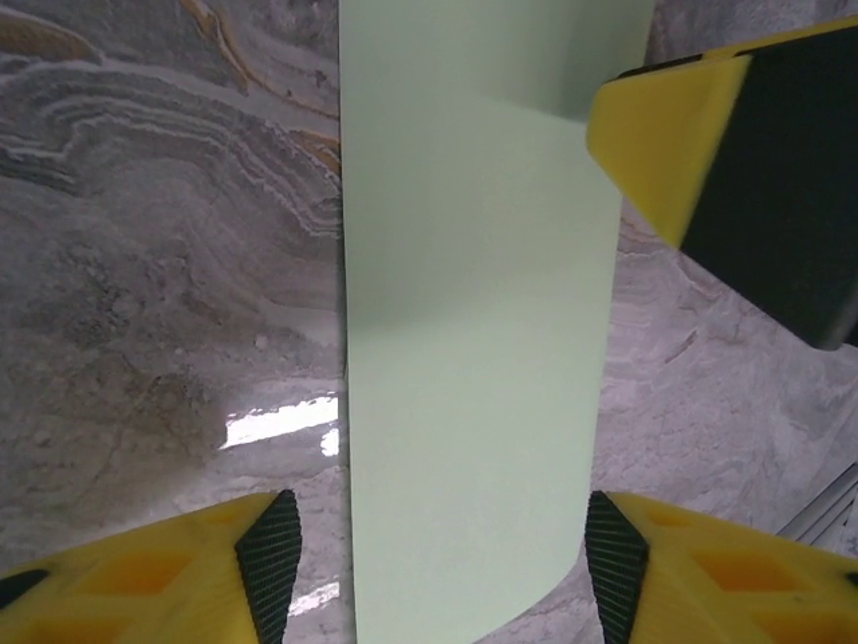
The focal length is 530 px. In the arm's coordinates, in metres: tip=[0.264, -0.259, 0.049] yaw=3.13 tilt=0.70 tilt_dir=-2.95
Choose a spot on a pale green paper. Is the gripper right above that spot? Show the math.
Pale green paper: at (480, 213)
Going straight down, the gripper lands at: (340, 437)
Error right in the image ≈ 0.041 m
Error up in the image ≈ 0.047 m
Image right, in the arm's axes = (cos(yaw), sin(yaw)) = (cos(3.13), sin(3.13)) = (-1.000, 0.012)
Image up, in the arm's axes = (-sin(yaw), cos(yaw)) = (-0.012, -1.000)
Move = error right · image right + error up · image up = 0.041 · (-1.000, 0.012) + 0.047 · (-0.012, -1.000) = (-0.042, -0.047) m
New position = tip + move = (0.264, -0.259) + (-0.042, -0.047) = (0.222, -0.306) m
Length of the move = √((-0.042)² + (-0.047)²) = 0.063 m
Lined up (within 0.02 m)? 0.063 ≥ 0.02, so no
